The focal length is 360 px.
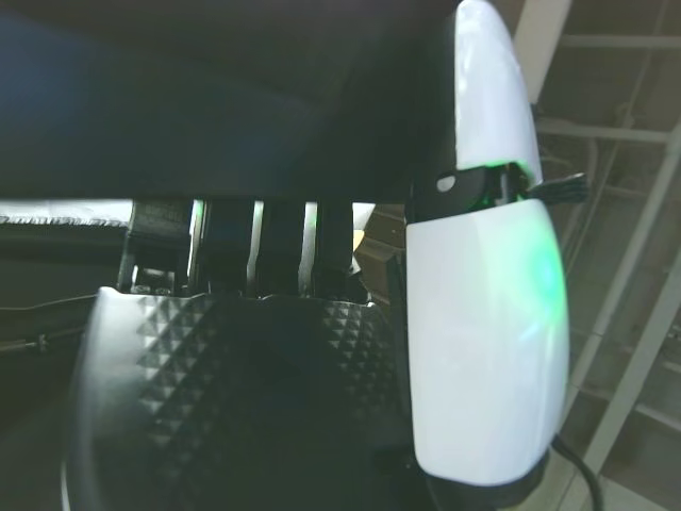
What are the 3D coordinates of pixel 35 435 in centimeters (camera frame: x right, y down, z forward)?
(-41.0, 20.1, 44.2)

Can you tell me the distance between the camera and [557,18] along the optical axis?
55.51 inches

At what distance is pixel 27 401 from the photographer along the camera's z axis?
0.45m

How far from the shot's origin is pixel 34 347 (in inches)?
17.74

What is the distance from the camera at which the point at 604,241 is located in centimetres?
181.7

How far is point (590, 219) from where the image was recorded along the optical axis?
183.5 cm

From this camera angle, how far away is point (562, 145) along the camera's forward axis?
5.820ft

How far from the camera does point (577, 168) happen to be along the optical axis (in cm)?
179.5

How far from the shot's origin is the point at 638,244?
158.6 cm

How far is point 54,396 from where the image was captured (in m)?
0.47
